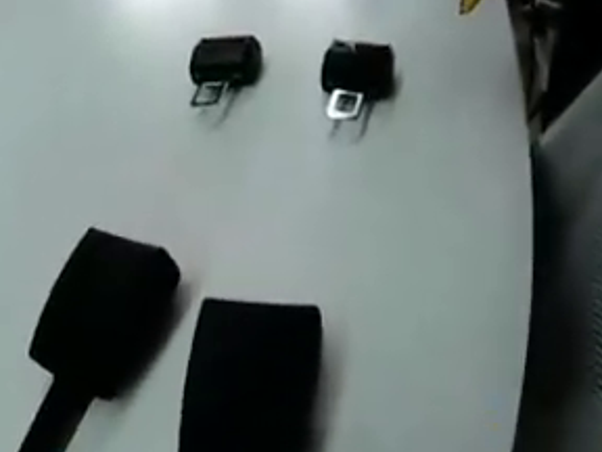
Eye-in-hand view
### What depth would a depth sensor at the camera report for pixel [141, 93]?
roughly 13.1 in

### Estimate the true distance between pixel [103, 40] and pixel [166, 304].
roughly 13.4 in

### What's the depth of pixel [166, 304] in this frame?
roughly 8.1 in

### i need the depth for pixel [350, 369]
roughly 7.4 in

